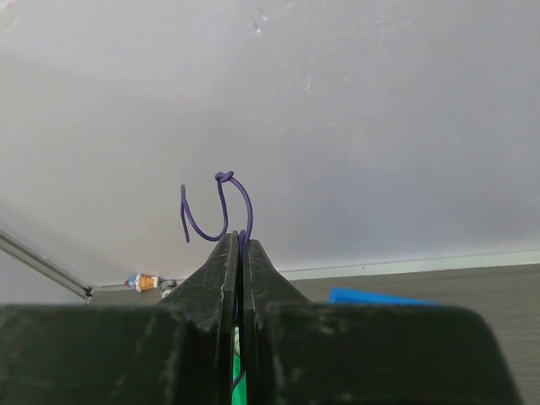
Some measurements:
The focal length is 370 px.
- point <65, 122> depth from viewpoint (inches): 20
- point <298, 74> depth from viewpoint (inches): 16
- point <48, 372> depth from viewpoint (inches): 1
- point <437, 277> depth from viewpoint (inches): 24
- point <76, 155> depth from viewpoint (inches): 22
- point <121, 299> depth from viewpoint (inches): 34
